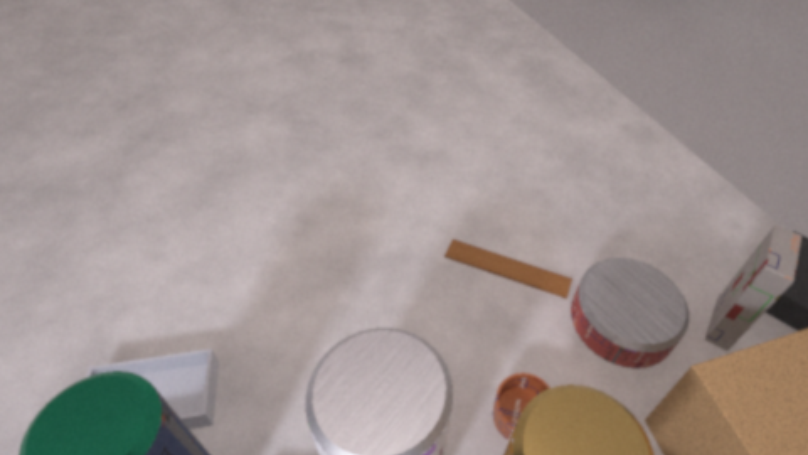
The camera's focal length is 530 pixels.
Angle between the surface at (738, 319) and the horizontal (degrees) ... 90°
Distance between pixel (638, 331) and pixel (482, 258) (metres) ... 0.141 m
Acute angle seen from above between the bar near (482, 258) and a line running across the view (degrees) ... 24°
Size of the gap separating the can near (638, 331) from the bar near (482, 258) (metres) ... 0.004 m
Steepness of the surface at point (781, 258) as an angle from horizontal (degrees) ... 0°
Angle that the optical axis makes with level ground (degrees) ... 49°
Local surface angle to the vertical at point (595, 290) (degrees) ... 89°
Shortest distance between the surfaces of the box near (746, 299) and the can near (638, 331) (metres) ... 0.024 m
